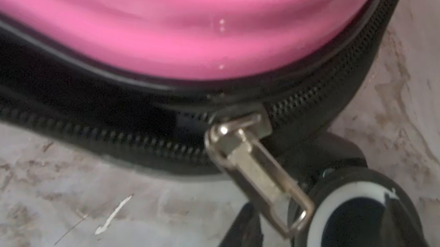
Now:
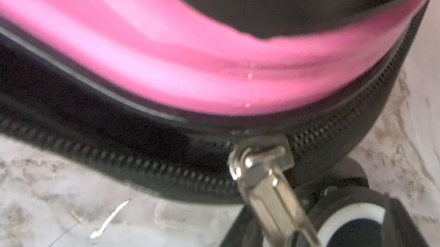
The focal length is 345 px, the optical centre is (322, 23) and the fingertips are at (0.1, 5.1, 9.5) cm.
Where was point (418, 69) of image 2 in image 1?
[417, 52]
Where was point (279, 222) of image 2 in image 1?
[260, 185]
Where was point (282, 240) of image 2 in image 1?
[268, 203]
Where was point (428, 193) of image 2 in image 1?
[434, 174]
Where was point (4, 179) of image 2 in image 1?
[9, 181]
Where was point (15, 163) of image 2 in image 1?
[19, 165]
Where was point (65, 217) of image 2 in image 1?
[69, 214]
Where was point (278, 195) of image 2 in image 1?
[257, 161]
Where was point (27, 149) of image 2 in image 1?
[30, 151]
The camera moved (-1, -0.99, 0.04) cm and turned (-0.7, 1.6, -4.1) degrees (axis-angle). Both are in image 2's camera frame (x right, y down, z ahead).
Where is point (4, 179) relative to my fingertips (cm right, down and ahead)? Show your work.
Match in image 1: (9, 181)
Lens distortion: small
With the camera's turn undone = (9, 181) rotated by (0.7, -1.6, 4.1) degrees = (-18, 157)
Disparity in x = -18 - 4 = -22 px
Pixels from centre = -18 - 322 = -340 px
Depth = (focal length · move right - pixels from centre · move ahead) / disparity = (345 · (-1) - (-340) · 0.04) / (-22) = (-345 - (-13.6)) / (-22) = -331.4 / (-22) = 15.1 cm
Right of the camera ≈ -14.0 cm
Down from the camera ≈ 6.4 cm
From the fingertips = (right, down, depth) - fingertips = (-14.0, 6.4, 15.1) - (0.1, 5.1, 9.5) = (-14.1, 1.3, 5.6) cm
Is that point where the fingertips would close? no
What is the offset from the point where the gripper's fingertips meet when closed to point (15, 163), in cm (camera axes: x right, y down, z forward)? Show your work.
Match in image 1: (19, 165)
Lens distortion: small
With the camera's turn undone = (19, 165) rotated by (0.7, -1.6, 4.1) degrees = (-7, 141)
Disparity in x = -7 - 15 = -22 px
Pixels from centre = -7 - 322 = -329 px
Depth = (focal length · move right - pixels from centre · move ahead) / disparity = (345 · (-1) - (-329) · 0.04) / (-22) = (-345 - (-13.16)) / (-22) = -331.84 / (-22) = 15.1 cm
Right of the camera ≈ -13.5 cm
Down from the camera ≈ 5.8 cm
From the fingertips = (right, down, depth) - fingertips = (-13.5, 5.8, 15.1) - (0.1, 5.1, 9.5) = (-13.6, 0.7, 5.6) cm
Is that point where the fingertips would close? no
